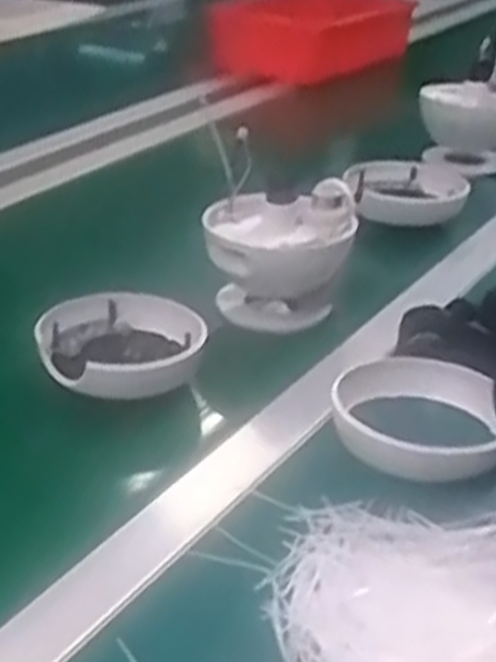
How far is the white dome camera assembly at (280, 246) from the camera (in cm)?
82.5
